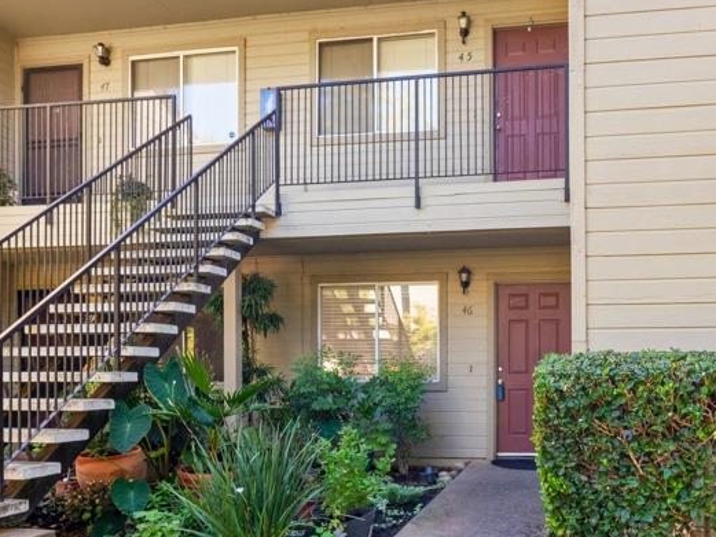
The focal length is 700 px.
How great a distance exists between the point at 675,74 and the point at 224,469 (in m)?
3.98

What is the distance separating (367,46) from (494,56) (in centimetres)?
155

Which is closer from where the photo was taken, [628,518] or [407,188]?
[628,518]

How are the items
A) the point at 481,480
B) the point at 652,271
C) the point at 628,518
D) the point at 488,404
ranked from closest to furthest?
the point at 628,518
the point at 652,271
the point at 481,480
the point at 488,404

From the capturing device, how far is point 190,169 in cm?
796

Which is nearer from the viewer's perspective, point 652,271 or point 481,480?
point 652,271

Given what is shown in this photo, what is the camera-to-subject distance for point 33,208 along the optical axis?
8.03 m

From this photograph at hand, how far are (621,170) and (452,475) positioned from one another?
422 cm

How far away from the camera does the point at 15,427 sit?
5326 mm

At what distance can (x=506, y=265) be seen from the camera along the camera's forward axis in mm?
8099

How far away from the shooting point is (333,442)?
7159 millimetres

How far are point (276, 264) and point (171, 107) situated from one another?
7.13 feet

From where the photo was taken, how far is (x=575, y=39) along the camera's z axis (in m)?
4.50

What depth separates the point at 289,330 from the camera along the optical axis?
889 centimetres

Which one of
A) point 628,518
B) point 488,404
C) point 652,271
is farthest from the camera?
point 488,404

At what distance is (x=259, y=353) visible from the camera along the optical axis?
8.95m

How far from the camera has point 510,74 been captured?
775cm

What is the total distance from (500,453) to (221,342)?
3.74 meters

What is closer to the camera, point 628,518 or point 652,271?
point 628,518

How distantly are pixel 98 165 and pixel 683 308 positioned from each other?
7.05 metres

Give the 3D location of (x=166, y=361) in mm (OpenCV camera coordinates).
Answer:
(-1534, 774, 6021)

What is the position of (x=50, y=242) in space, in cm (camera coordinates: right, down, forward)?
(-284, -23, 709)

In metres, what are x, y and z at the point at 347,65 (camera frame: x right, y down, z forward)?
(-0.09, -2.43, 8.57)
